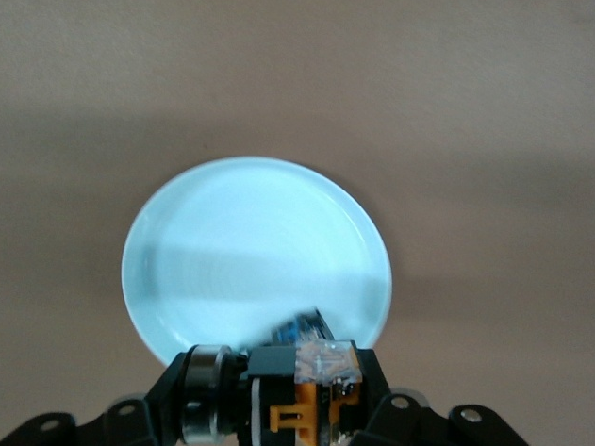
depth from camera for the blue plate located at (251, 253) Somewhere near 0.261 metres.
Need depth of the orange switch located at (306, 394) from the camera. Close to 0.122 metres.
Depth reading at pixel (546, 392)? Roughly 0.300 metres from the viewpoint.
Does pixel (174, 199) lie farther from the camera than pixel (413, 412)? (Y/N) Y
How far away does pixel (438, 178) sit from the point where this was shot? Pixel (438, 178) sits about 0.247 metres away.
